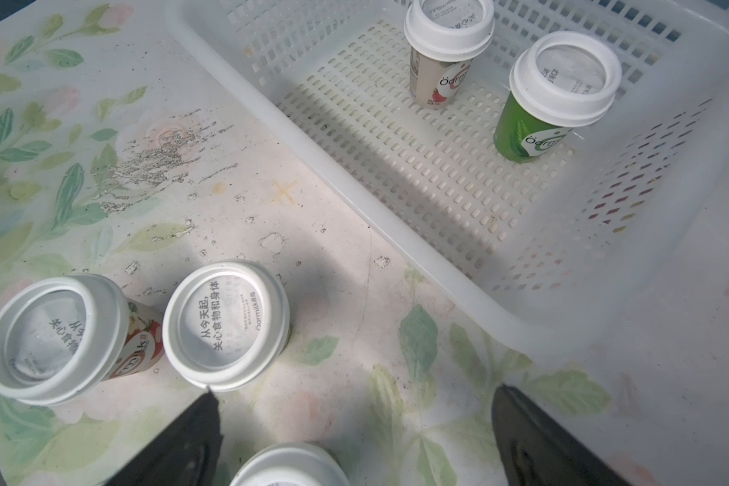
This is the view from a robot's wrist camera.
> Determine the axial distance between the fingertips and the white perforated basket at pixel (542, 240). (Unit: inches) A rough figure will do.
approx. 6in
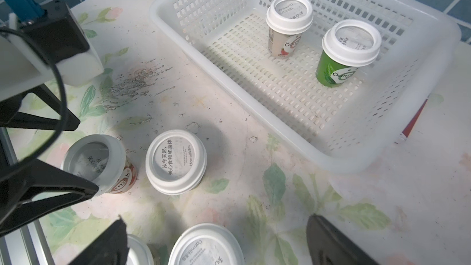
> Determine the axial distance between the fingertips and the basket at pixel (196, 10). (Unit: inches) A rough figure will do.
approx. 12in
